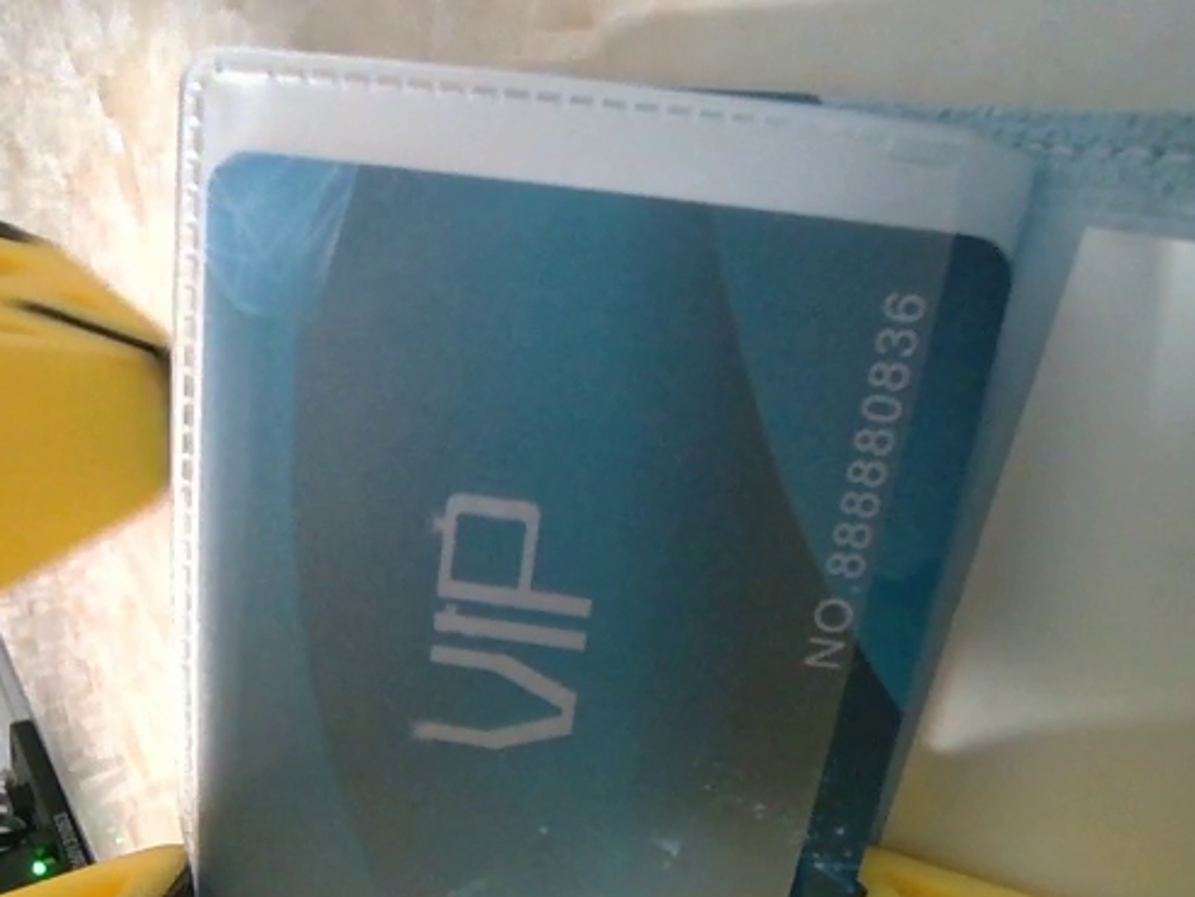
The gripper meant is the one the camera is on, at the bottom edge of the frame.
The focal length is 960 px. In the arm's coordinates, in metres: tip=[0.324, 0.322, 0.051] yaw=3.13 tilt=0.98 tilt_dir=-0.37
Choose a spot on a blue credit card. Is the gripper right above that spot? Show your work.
Blue credit card: pixel (568, 597)
Where the gripper would land: (501, 891)
Gap right in the image ~ 0.017 m
Gap up in the image ~ 0.033 m
Image right, in the arm's axes = (cos(yaw), sin(yaw)) = (cos(3.13), sin(3.13)) = (-1.000, 0.012)
Image up, in the arm's axes = (-sin(yaw), cos(yaw)) = (-0.012, -1.000)
Move = gap right * image right + gap up * image up = 0.017 * (-1.000, 0.012) + 0.033 * (-0.012, -1.000) = (-0.017, -0.033) m
Goal = tip + move = (0.324, 0.322) + (-0.017, -0.033) = (0.307, 0.289) m
Distance to move = sqrt((-0.017)**2 + (-0.033)**2) = 0.037 m
Lined up (within 0.02 m)? 0.037 >= 0.02, so no
